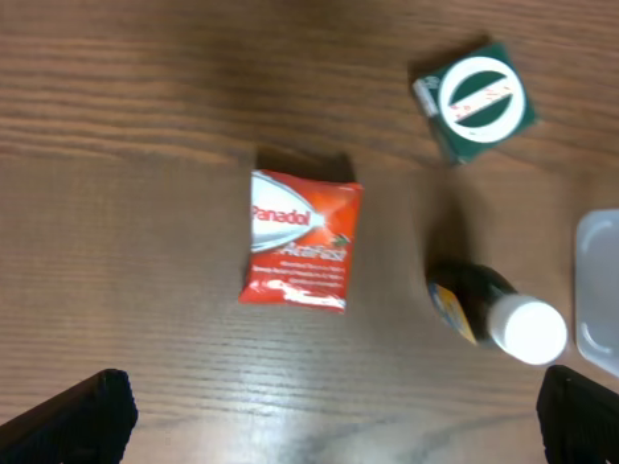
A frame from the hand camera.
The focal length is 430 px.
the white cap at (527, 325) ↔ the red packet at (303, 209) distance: 5.6 in
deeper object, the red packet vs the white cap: The red packet
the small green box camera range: 11.4 in
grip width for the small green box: 2.6 in
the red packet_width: 2.5 in
